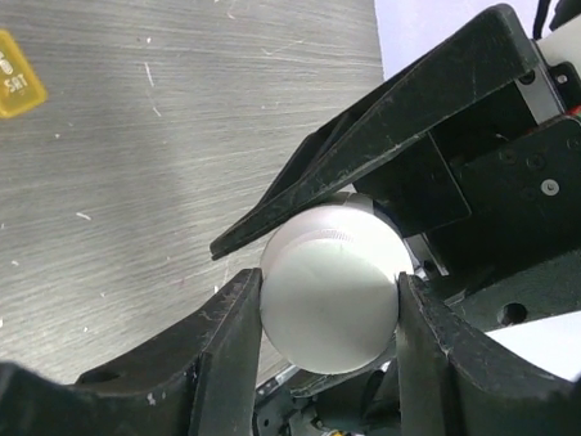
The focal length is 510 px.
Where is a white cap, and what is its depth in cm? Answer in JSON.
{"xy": [336, 259], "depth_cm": 13.3}
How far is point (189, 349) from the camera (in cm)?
8.7
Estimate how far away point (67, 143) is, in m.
0.306
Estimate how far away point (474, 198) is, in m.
0.188
